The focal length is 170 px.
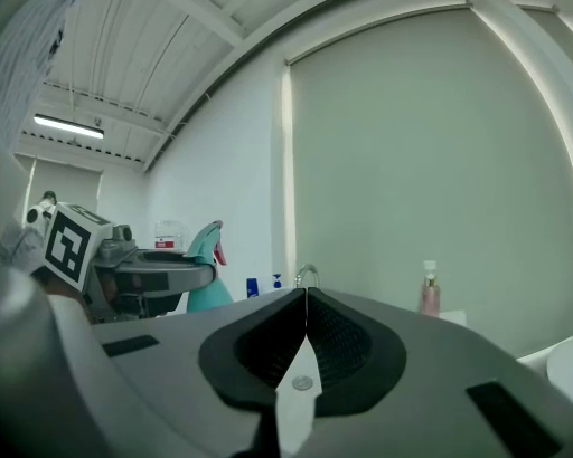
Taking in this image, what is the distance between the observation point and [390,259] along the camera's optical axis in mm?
658

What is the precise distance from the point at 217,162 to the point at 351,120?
102.0 centimetres

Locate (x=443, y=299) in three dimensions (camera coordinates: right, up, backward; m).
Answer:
(0.633, -0.321, -0.512)

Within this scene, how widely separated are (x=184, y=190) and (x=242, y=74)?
1.303 metres

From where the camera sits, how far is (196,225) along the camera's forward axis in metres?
1.403

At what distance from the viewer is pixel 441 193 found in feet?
1.701

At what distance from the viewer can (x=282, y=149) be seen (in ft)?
3.115

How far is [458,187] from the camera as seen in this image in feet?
1.546

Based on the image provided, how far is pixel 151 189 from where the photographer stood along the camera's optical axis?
3.031 metres

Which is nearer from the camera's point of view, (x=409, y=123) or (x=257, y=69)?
(x=409, y=123)

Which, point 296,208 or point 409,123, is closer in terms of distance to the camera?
point 409,123

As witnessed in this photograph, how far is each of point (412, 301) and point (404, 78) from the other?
1116mm

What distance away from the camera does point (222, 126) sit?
4.111ft

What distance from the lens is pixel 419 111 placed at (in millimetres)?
535

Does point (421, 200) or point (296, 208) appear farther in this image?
point (296, 208)

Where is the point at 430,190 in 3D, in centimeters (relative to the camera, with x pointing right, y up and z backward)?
(59.9, 14.7, -54.6)

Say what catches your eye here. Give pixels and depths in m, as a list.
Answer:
- bottle (209, 297): 0.203 m

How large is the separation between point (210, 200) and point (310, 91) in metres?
1.083
